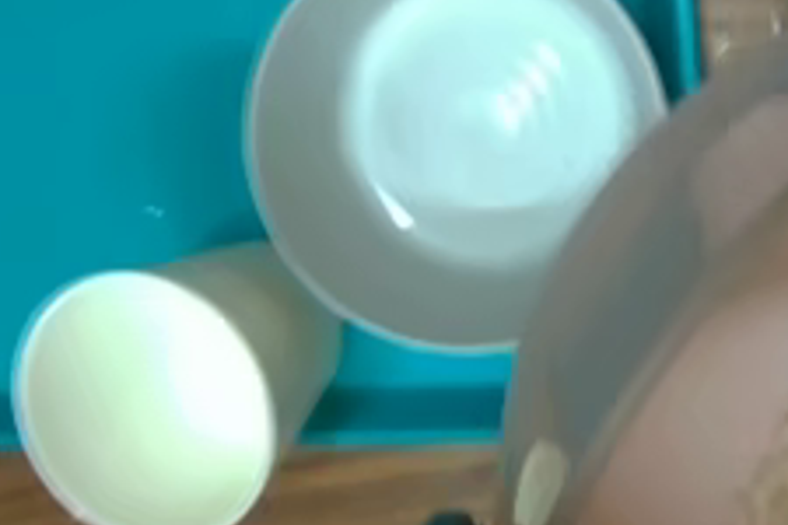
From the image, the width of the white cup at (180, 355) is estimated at 9 cm.
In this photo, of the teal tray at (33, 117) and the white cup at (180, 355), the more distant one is the teal tray.
